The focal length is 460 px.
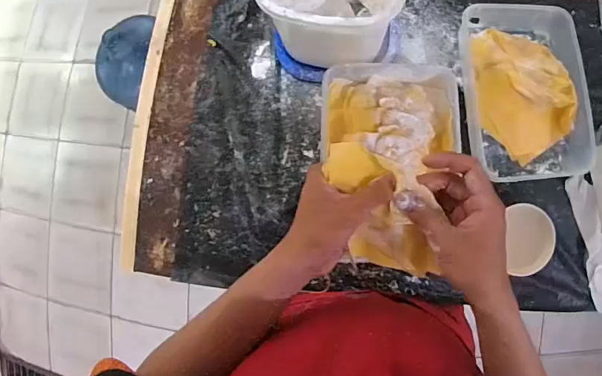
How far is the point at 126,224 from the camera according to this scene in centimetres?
62.0

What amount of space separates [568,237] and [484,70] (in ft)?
0.867

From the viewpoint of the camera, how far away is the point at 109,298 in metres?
1.484

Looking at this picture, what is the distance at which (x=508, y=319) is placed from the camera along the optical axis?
36.1 cm

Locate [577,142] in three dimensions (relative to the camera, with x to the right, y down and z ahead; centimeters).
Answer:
(37.6, -5.7, 54.2)

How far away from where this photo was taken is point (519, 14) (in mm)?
567

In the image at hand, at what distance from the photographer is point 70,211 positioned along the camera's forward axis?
1542mm

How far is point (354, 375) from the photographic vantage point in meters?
0.360

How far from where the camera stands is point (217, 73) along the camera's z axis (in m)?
0.627

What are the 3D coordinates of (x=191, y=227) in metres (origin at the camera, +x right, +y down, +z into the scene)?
(-0.151, 0.055, 0.615)

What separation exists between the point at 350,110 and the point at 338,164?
183 millimetres

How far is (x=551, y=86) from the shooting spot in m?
0.555

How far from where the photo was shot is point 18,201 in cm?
156.6

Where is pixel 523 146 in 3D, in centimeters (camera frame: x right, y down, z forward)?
(30.1, -5.3, 56.9)
